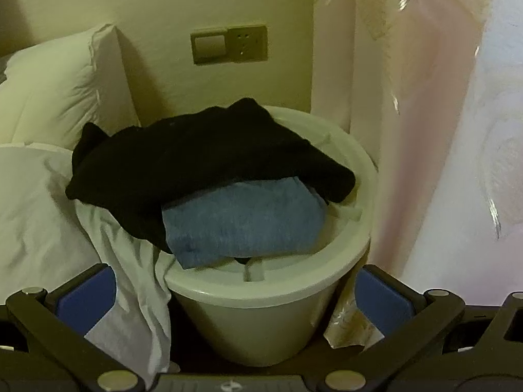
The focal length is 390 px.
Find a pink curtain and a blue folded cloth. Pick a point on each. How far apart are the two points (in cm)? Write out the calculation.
Pink curtain: at (493, 91), depth ~ 25.5 cm
Blue folded cloth: at (246, 224), depth ~ 55.8 cm
Gap in the image plane ~ 23.4 cm
Depth gap = 55.8 - 25.5 = 30.3 cm
Straight-line distance = sqrt(gap in the image plane**2 + depth gap**2) = sqrt(23.4**2 + 30.3**2) = 38.3 cm
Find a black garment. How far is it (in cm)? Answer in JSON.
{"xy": [205, 157], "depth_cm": 61.0}
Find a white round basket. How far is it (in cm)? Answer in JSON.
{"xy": [267, 286], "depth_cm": 55.8}
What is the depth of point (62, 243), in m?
0.559
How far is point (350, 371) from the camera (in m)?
0.060
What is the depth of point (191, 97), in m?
0.912
